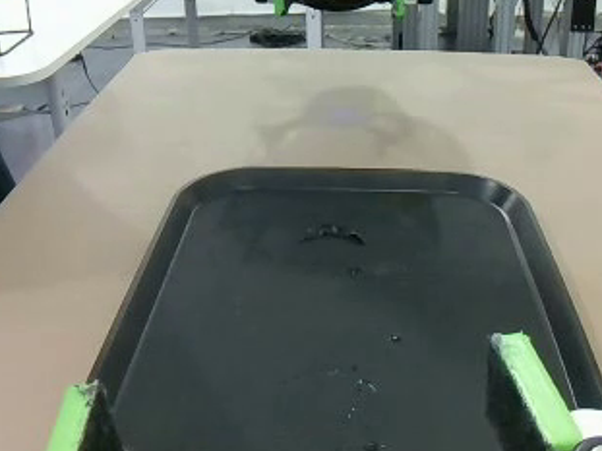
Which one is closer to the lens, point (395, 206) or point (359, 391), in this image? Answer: point (359, 391)
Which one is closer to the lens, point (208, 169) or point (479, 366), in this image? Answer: point (479, 366)
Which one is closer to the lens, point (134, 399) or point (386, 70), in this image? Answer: point (134, 399)
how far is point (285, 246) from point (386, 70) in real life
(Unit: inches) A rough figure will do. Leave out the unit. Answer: 15
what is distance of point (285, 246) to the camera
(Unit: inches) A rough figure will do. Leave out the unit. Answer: 19
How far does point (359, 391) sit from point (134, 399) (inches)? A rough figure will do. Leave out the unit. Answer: 5
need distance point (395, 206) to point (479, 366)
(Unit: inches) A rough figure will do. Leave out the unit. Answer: 7
